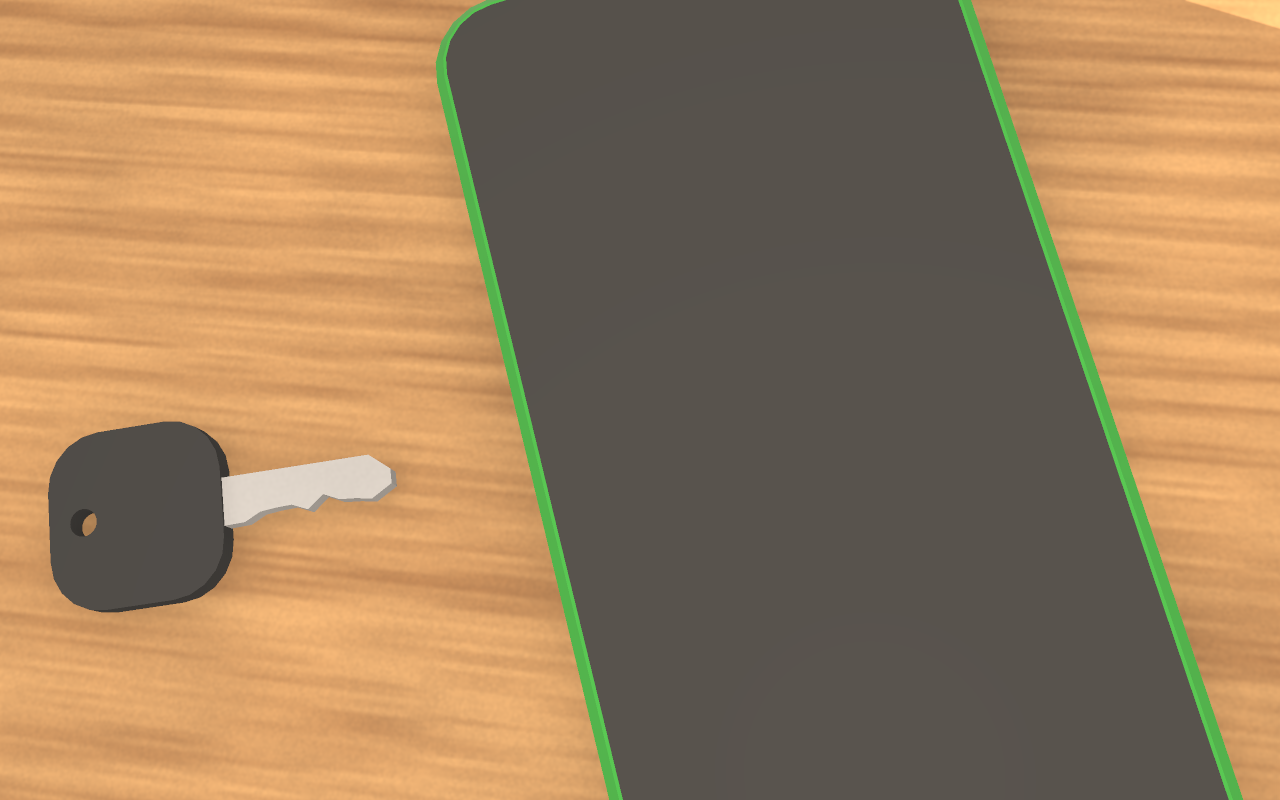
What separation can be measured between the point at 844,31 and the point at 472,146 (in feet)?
0.180

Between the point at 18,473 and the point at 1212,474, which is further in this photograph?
the point at 18,473

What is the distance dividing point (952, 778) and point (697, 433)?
0.055 metres

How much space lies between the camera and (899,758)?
201mm

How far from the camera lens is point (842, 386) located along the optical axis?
21.3cm

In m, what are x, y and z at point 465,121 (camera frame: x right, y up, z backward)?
(-0.025, 0.040, -0.229)

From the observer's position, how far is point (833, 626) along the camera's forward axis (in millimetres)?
206

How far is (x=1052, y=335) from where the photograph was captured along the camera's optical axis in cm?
21.1

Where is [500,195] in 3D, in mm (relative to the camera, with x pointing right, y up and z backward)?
(-20, 29, -226)

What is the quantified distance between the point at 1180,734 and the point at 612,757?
7.1 cm

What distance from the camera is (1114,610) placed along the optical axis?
202 millimetres

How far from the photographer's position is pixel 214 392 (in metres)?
0.234

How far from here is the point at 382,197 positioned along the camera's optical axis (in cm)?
23.8

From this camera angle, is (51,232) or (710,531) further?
(51,232)

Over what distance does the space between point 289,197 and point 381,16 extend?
3.1cm

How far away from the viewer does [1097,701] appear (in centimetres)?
19.9

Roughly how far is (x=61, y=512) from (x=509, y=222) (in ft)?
0.252

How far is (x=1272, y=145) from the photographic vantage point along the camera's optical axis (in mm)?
220

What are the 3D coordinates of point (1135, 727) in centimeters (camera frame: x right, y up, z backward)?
(6.1, -4.1, -19.8)

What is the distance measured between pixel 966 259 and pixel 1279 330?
4.3 centimetres
